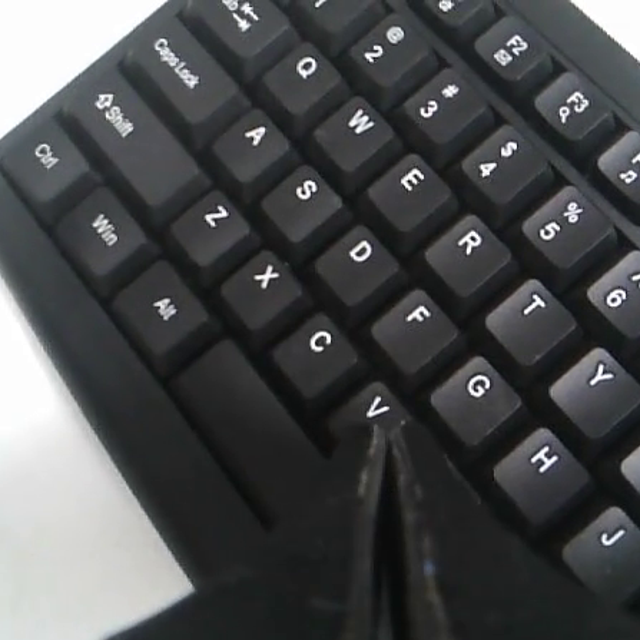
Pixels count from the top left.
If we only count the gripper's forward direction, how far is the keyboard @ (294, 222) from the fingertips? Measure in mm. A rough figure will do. 51mm forward.
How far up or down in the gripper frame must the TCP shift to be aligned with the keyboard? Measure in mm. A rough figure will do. Should be 39mm up.
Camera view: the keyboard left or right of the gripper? Going by the photo, left.
